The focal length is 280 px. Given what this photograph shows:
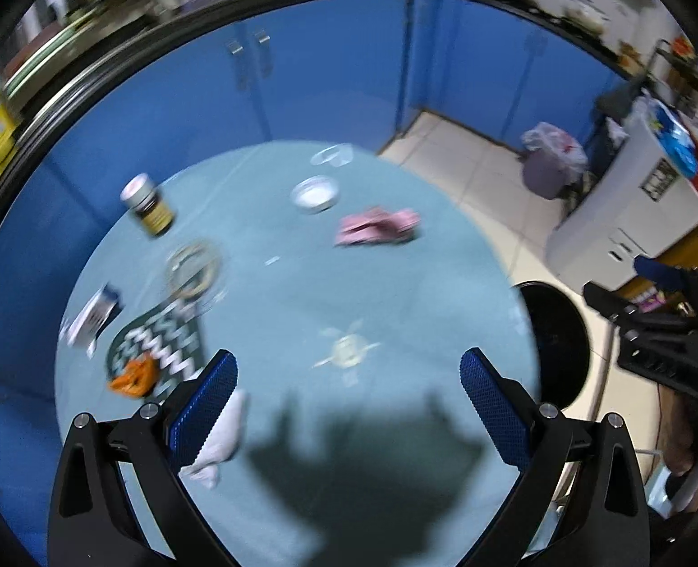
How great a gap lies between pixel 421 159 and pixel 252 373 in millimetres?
1213

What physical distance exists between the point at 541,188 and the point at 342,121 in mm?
979

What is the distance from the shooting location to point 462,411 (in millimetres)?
187

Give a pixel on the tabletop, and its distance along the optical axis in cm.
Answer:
(394, 295), 23.0 cm

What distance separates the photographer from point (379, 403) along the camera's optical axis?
0.194 m

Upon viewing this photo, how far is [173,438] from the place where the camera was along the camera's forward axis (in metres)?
0.057

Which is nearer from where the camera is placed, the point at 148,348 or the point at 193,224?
the point at 148,348

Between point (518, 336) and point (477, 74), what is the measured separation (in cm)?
136.7

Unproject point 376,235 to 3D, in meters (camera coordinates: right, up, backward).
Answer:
(0.025, 0.043, -0.247)

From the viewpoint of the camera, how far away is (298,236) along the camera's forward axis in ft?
0.852

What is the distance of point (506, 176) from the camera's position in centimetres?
112.8

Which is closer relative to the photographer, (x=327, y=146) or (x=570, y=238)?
(x=327, y=146)

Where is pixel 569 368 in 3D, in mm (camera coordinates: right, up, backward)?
(400, -157, -370)

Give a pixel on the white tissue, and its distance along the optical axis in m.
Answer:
[218,439], 0.162 m

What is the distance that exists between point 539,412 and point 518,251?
1087mm

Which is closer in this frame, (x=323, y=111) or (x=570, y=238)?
(x=323, y=111)

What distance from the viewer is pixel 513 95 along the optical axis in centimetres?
92.9

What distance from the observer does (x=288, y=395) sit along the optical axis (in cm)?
19.8

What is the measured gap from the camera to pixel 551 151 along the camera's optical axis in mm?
844
